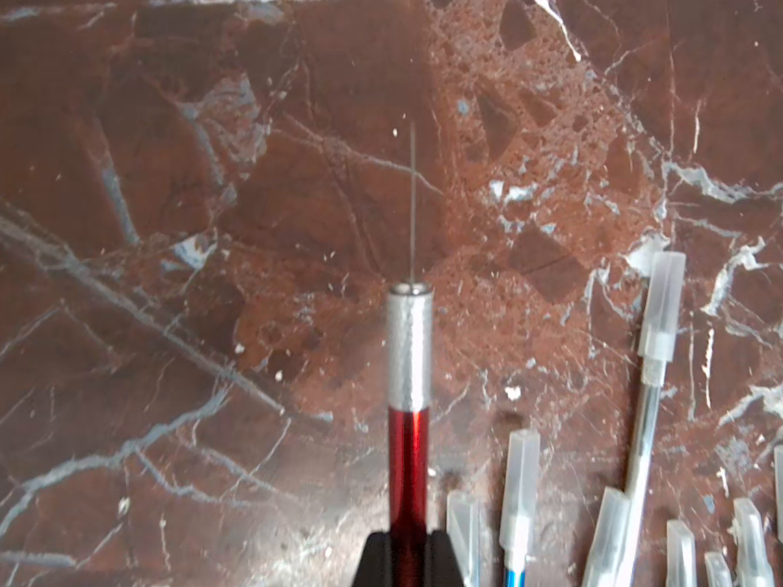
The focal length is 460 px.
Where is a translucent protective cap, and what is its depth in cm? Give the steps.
Pixel: (526, 443)
Edges: (512, 569), (527, 428)
Span in the image = sqrt((527 - 512)**2 + (569 - 428)**2) = 142 px
Real span ~ 4.9 cm
Depth = focal length * real span / span in the image = 460 * 4.9 / 142 = 15.9 cm
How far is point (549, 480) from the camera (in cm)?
18.2
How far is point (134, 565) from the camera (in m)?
0.148
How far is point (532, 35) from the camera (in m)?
0.173
